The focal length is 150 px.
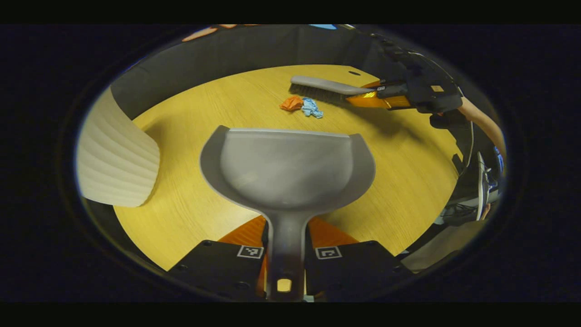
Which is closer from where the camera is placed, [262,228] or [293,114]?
[262,228]

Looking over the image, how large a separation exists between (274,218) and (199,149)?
0.22 meters

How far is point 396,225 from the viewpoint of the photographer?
6.75 inches

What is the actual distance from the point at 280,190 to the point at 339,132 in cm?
17.6

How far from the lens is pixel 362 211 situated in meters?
0.19

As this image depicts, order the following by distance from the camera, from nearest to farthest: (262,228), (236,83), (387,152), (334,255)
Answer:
(334,255), (262,228), (387,152), (236,83)

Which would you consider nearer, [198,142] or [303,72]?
[198,142]

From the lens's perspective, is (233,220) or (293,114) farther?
(293,114)

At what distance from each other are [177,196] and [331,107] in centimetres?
37.7

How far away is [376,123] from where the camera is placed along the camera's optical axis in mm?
283

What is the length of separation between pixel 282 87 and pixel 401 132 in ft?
1.13

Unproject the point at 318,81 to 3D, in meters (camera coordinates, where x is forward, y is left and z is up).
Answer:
(0.277, -0.067, 0.219)

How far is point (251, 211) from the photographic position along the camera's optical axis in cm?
18.7

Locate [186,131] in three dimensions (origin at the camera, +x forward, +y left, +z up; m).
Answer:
(0.266, 0.240, 0.091)

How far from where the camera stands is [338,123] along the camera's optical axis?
0.28 metres

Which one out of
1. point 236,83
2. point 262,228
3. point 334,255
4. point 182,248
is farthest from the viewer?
point 236,83

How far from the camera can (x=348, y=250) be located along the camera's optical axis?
70mm

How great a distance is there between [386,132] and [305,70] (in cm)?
37.5

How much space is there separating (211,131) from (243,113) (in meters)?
0.08

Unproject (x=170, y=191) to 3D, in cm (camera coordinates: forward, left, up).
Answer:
(19.5, 21.9, -5.4)

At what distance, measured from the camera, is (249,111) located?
0.29 metres

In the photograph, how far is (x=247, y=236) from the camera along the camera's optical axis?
9.4 cm

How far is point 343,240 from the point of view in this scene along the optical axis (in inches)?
3.54
